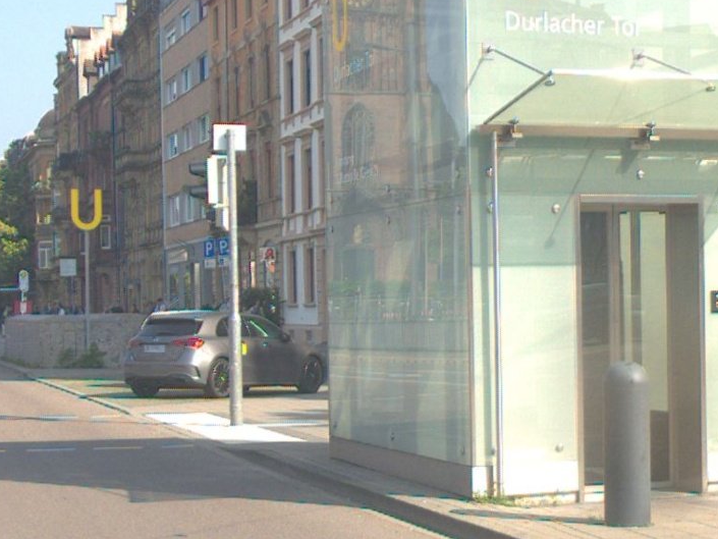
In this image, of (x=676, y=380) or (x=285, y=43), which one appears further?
(x=285, y=43)

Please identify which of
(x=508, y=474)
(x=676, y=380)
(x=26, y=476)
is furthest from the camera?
(x=26, y=476)

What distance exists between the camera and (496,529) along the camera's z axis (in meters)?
10.8

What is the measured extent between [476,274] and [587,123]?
1338 mm

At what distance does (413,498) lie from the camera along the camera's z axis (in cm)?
1257

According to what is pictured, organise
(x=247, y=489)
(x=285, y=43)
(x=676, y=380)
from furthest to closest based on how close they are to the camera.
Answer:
1. (x=285, y=43)
2. (x=247, y=489)
3. (x=676, y=380)

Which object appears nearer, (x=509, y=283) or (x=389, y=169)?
(x=509, y=283)

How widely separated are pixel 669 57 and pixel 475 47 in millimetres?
1581

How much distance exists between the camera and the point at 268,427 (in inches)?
874

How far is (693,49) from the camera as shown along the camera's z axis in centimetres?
1238

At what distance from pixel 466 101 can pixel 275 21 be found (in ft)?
176

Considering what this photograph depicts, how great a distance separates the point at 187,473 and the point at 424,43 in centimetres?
527

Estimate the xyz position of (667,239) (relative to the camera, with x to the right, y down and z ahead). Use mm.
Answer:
(2429, -221, 12858)

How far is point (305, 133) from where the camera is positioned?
2369 inches

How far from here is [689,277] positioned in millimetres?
12641

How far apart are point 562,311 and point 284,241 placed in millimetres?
51823

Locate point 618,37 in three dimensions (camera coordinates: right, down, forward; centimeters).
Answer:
(193, -164, 1219)

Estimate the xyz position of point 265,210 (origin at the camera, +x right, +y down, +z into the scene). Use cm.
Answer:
(-376, -228, 6671)

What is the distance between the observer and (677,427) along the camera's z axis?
502 inches

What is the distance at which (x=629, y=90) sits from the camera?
10.8 meters

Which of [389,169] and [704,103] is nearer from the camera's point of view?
[704,103]

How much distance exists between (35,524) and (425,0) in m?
4.77

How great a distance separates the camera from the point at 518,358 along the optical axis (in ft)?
39.0
